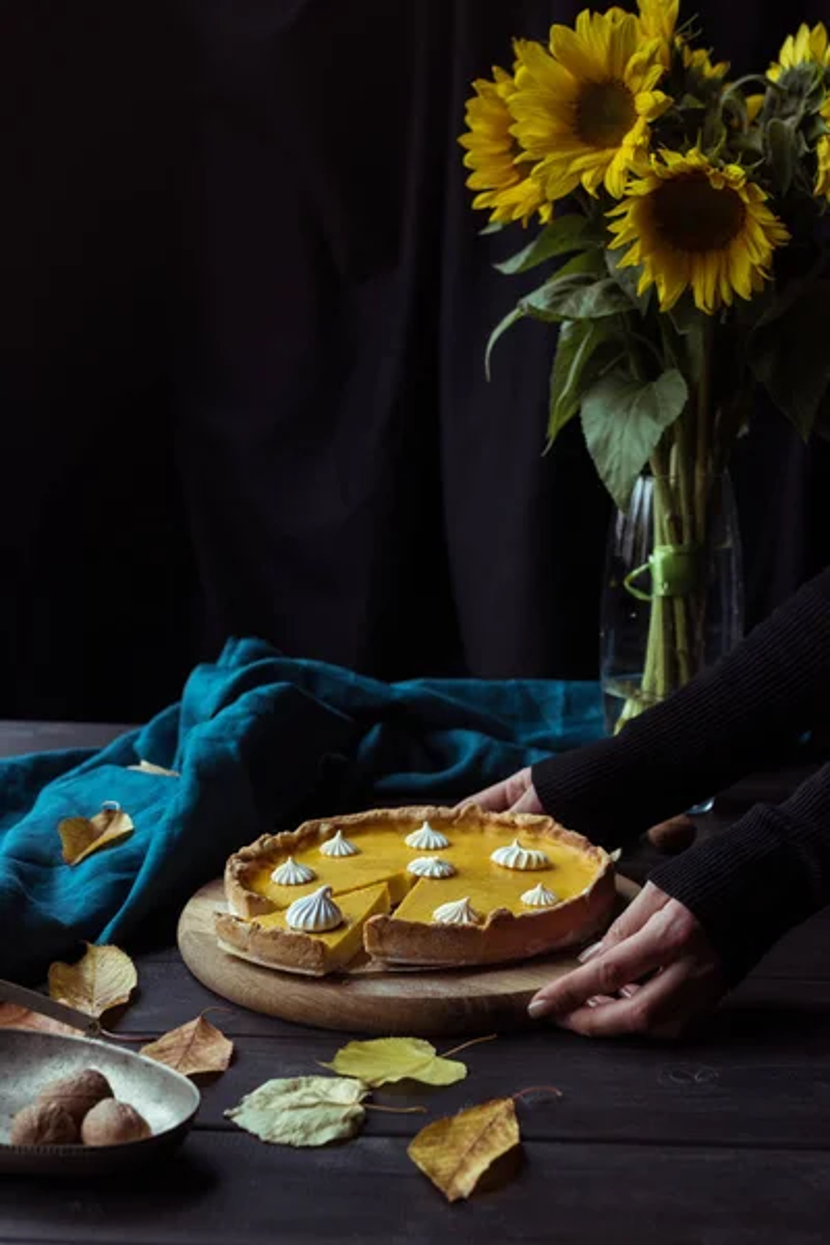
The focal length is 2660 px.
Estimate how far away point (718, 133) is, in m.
1.930
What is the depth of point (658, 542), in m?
2.033
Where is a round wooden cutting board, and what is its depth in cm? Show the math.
Position in the image: (370, 984)
Endpoints: (183, 959), (565, 972)
Size in pixels = √((565 − 183)² + (972 − 959)²) = 382 px
True size ≈ 22.9 cm
Distance = focal length × true size / size in pixels = 2660 × 22.9 / 382 = 159.5 cm
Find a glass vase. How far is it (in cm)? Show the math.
Position in the image: (669, 590)
Endpoints: (613, 733), (700, 474)
Size in pixels = √((700 − 613)² + (733 − 474)²) = 273 px
True size ≈ 21.0 cm
Distance = focal length × true size / size in pixels = 2660 × 21.0 / 273 = 204.6 cm
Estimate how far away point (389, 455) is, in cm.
263.5
